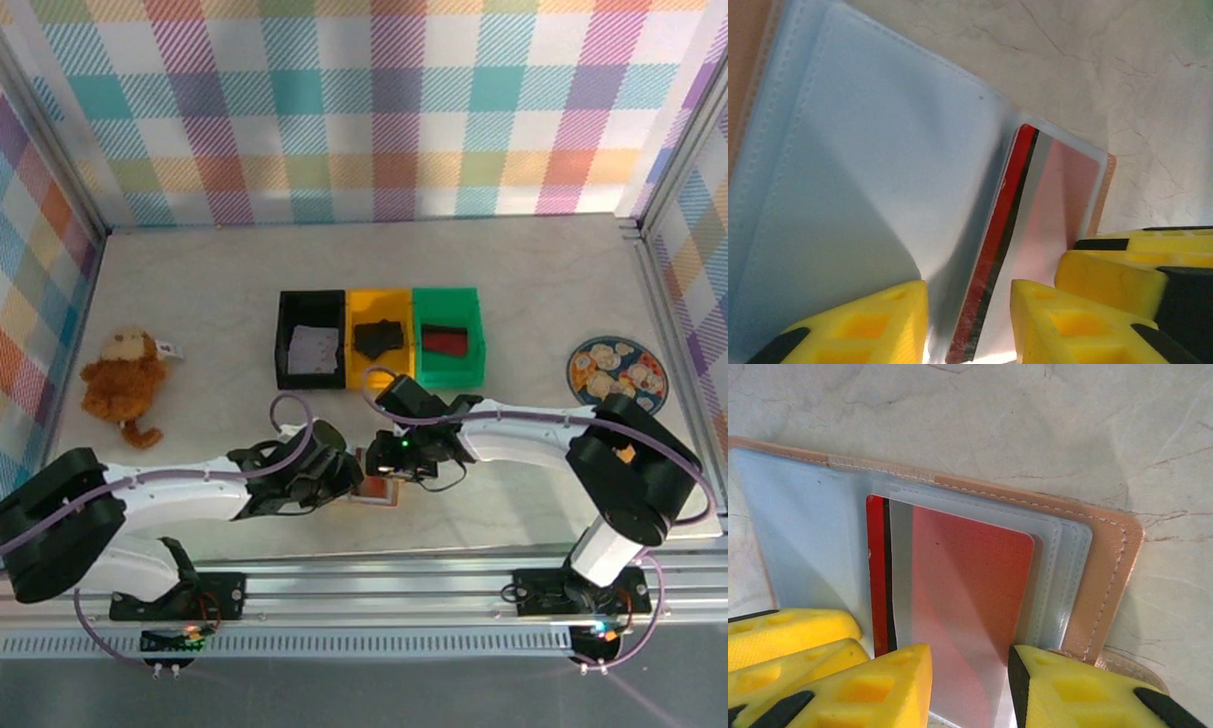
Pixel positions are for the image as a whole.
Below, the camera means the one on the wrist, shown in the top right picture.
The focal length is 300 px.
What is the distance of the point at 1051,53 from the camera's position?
11.4cm

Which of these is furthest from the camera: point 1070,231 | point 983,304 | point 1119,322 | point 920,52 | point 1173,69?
point 1173,69

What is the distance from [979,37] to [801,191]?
7.0cm

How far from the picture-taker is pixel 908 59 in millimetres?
84

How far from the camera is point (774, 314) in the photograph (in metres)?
0.075

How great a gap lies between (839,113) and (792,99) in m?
0.011

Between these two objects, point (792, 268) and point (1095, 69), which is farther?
point (1095, 69)

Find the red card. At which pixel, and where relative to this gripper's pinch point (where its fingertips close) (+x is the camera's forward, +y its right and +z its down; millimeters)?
[1032, 243], offset (23, 25, -12)

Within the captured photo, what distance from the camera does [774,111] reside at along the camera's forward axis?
7.0 centimetres

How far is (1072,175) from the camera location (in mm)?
121

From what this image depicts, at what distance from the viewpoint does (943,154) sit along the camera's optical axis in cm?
9.3

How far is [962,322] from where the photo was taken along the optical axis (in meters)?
0.104

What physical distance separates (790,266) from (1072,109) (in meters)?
0.117

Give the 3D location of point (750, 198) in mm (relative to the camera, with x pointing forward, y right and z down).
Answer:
(69, -51, 4)

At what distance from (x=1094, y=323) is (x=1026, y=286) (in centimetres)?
1.9

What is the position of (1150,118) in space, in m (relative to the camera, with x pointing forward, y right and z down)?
(0.164, 0.102, -0.036)

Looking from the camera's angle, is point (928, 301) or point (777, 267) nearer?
point (777, 267)

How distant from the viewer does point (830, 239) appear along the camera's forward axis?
80mm
